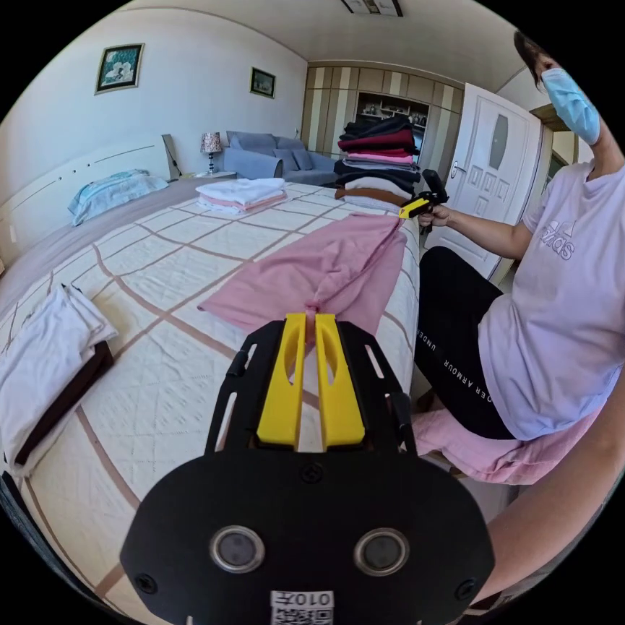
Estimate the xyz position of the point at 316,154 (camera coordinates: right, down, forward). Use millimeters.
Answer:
(109, -2831, 3012)

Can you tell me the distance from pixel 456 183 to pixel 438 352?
223.1 centimetres

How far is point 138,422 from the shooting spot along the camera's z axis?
0.456 feet

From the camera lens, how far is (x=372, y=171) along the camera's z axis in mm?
726

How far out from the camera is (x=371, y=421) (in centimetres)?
6.4

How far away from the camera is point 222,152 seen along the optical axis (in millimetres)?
1829

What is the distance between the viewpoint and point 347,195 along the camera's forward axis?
848 mm

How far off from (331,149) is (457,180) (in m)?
2.657

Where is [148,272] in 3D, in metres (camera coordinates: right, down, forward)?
(-0.329, -0.082, 0.322)

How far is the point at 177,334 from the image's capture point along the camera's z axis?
0.745ft

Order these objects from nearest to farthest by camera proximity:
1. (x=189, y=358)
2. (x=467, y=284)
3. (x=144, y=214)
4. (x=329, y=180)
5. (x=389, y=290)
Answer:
(x=189, y=358) → (x=389, y=290) → (x=467, y=284) → (x=144, y=214) → (x=329, y=180)

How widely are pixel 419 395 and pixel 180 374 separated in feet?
3.121

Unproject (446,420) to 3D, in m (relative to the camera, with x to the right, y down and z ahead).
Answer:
(0.333, 0.259, 0.391)

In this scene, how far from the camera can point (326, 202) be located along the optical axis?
0.811 meters

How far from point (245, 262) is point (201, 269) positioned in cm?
8.5

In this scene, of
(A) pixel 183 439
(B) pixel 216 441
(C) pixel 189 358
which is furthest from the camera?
(C) pixel 189 358

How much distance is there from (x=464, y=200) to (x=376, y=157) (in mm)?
1753

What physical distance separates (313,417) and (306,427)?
1.2cm

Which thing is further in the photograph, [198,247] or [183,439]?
[198,247]

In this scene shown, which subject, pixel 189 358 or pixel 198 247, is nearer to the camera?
pixel 189 358

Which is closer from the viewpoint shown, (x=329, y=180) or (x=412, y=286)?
(x=412, y=286)

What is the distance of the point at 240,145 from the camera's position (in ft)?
6.095

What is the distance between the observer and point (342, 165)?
2.451ft
